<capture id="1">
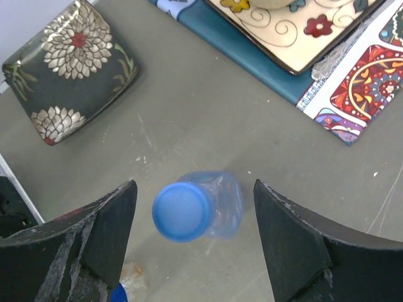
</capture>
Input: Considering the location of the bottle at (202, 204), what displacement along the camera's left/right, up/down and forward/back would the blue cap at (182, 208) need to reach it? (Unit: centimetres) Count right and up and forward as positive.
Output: (1.0, 0.2, -0.1)
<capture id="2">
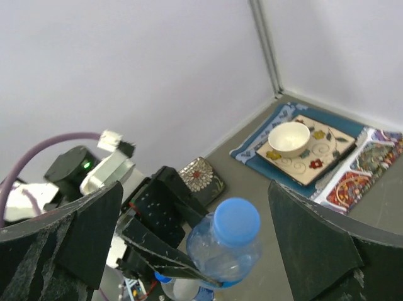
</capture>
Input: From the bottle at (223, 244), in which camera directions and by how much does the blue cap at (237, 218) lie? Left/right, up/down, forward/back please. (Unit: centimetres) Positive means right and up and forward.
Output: (0.9, 1.9, -0.1)
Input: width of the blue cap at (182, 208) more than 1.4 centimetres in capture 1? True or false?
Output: True.
